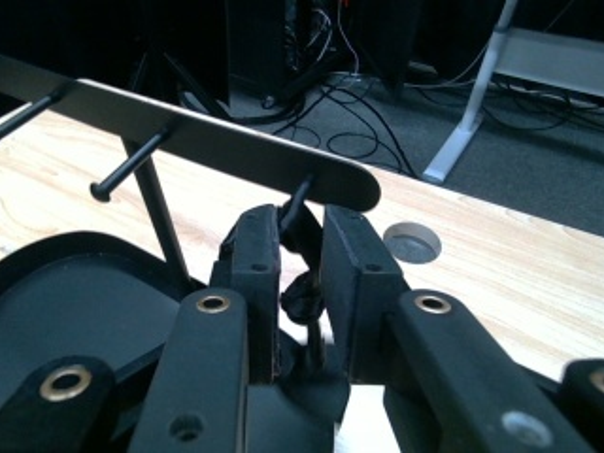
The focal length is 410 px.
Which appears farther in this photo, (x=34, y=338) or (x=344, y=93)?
(x=344, y=93)

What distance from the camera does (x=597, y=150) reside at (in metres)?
1.539

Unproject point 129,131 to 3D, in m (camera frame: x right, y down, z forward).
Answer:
(-0.079, -0.043, 0.180)

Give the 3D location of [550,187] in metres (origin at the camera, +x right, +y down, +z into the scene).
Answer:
(0.797, -0.125, 1.395)

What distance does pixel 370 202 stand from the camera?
14.8 cm

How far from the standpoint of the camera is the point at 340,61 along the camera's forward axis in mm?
1823

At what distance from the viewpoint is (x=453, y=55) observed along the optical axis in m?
1.771

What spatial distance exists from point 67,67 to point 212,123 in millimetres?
1304

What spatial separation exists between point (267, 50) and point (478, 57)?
835mm

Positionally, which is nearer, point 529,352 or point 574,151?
point 529,352

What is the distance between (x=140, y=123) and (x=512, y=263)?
0.316 meters

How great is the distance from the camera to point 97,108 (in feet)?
0.589

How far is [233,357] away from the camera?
2.29 inches

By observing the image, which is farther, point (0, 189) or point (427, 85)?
point (427, 85)

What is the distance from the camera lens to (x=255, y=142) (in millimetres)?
153

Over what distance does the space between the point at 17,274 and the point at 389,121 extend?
152.6 cm

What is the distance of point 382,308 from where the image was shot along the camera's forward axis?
0.078 m
